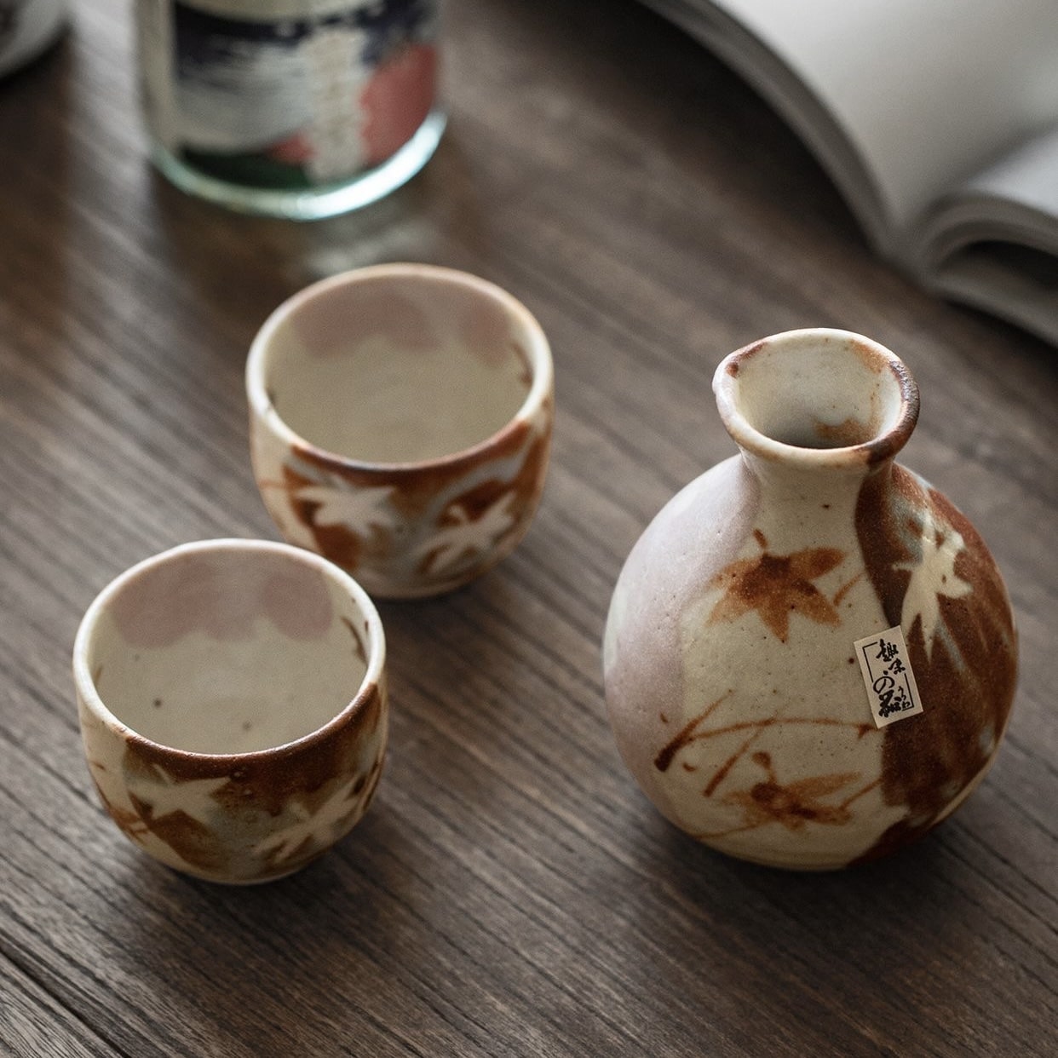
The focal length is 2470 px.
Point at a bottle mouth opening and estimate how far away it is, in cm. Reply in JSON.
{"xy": [817, 398], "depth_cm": 48.5}
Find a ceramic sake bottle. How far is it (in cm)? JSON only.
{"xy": [812, 621], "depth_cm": 47.7}
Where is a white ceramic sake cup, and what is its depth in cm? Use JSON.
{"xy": [232, 704], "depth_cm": 55.0}
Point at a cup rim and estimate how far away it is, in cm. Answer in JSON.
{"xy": [219, 548], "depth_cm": 52.8}
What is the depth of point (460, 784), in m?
0.548
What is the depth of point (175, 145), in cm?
68.5
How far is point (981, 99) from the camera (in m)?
0.679
